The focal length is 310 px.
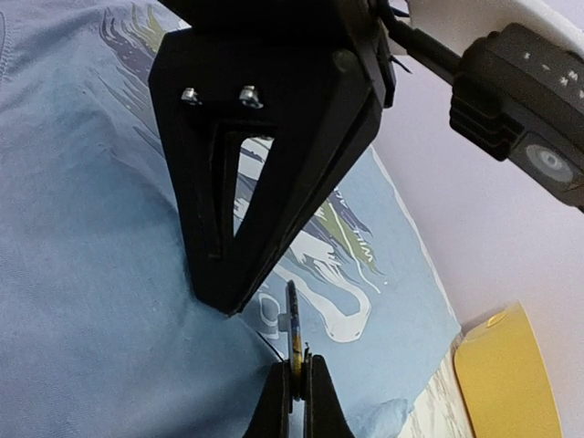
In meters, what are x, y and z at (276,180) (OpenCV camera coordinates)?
(-0.002, -0.010, 0.082)

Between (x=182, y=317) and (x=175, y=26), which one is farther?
(x=175, y=26)

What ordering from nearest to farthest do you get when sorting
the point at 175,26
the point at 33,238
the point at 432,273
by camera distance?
the point at 33,238 < the point at 175,26 < the point at 432,273

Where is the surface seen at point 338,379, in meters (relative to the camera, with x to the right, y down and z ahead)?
(0.033, 0.099, 0.173)

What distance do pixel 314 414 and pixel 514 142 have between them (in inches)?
3.43

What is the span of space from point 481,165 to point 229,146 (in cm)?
58.6

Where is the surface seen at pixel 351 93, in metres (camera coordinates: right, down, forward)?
(0.016, -0.030, 0.071)

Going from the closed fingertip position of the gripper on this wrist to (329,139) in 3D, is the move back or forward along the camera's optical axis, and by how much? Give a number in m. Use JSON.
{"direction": "back", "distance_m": 0.018}

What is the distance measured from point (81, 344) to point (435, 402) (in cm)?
32.8

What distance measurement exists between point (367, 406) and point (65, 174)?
0.712 ft

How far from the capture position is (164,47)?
0.093 meters

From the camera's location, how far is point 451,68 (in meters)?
0.071

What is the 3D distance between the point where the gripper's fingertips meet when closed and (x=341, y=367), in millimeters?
104

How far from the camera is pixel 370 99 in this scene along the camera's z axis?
0.085 metres

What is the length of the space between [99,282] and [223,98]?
0.079m

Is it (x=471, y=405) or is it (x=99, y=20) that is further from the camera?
(x=471, y=405)

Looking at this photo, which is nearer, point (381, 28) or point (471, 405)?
point (381, 28)

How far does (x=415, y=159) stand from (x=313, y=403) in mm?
631

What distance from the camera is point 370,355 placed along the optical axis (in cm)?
21.4

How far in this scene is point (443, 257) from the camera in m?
0.553

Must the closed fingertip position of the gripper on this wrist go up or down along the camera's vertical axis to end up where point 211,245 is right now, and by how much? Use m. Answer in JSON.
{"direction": "up", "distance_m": 0.042}

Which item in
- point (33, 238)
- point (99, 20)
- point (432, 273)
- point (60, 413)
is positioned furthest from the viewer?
point (432, 273)

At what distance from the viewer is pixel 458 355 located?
359mm

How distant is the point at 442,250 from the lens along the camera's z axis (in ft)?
1.831

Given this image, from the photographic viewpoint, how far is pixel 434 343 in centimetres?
33.3

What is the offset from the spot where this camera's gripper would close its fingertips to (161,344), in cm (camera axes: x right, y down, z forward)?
(-4.9, -0.3, 1.4)

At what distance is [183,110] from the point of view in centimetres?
9.2
